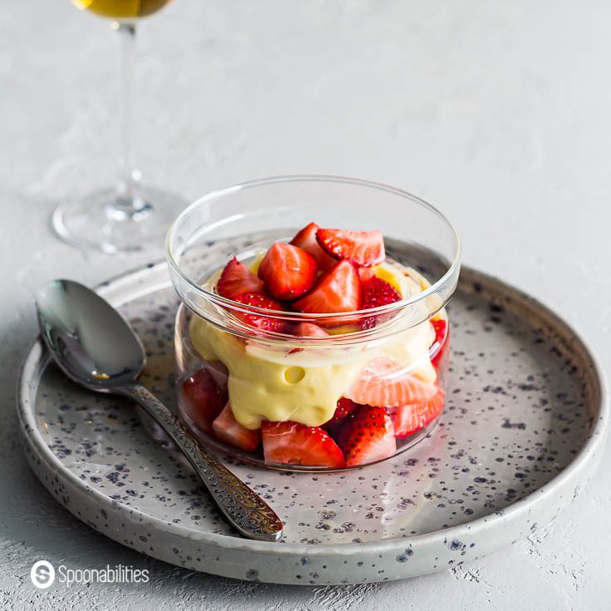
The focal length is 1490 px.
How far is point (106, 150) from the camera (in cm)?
73.2
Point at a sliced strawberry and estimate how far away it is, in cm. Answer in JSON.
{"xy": [389, 385], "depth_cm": 47.3}
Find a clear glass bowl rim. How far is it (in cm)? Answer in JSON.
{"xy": [298, 314], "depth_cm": 45.4}
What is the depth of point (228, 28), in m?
0.869
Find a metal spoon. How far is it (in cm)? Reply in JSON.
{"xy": [118, 372], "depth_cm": 51.2}
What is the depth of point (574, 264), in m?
0.637
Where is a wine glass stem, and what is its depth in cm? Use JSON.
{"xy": [128, 123], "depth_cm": 68.0}
